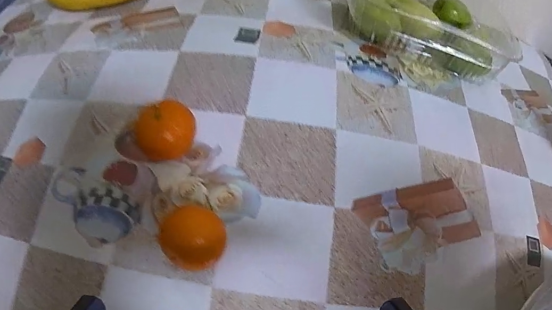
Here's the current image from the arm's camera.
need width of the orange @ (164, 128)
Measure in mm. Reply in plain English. A gripper closing on the orange @ (164, 128) needs an opening of about 40 millimeters.
